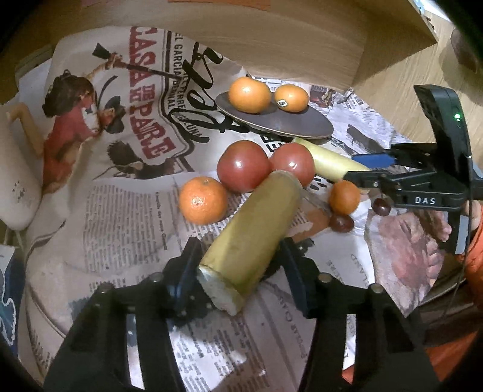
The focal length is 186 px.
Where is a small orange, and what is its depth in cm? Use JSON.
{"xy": [202, 200], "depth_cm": 12.5}
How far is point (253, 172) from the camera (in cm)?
14.7
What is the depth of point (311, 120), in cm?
29.6
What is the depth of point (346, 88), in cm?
43.4
